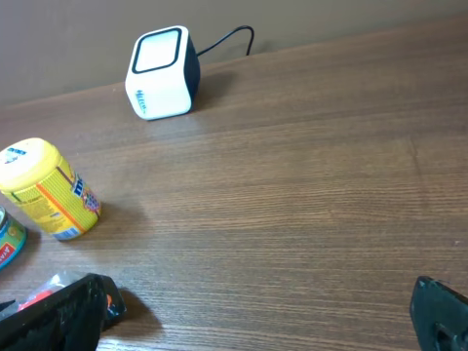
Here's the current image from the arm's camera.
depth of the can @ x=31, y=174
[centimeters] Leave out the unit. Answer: 26.3
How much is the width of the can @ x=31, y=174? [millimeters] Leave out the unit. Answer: 56
